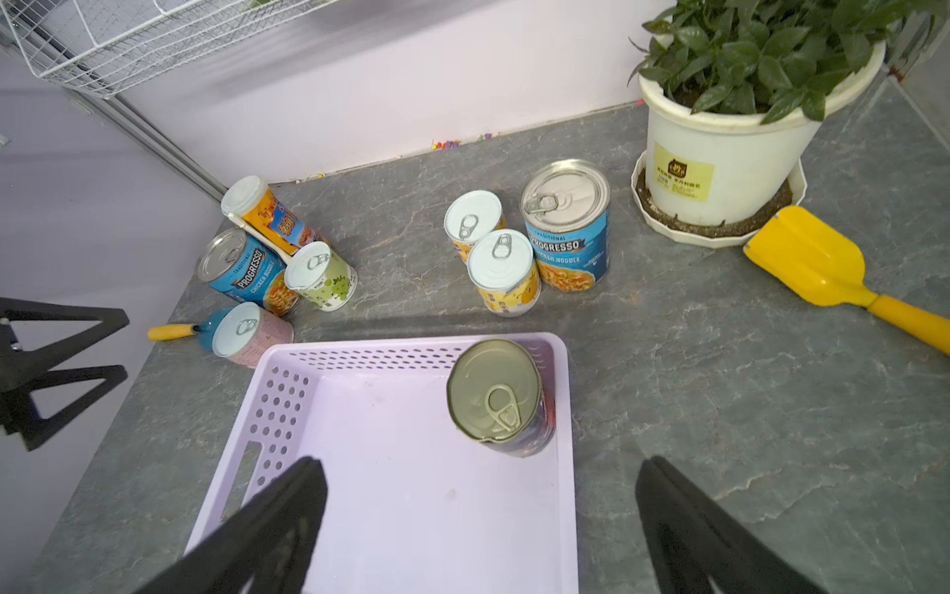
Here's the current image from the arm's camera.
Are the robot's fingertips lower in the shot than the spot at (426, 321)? Yes
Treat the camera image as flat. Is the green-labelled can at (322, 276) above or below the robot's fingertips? Above
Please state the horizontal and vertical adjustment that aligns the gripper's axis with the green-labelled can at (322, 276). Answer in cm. 21.0 cm to the left / 9.7 cm down
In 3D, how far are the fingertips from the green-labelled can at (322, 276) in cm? About 41.1 cm
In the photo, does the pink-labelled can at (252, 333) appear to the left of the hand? Yes
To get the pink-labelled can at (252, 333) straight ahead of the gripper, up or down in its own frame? Down
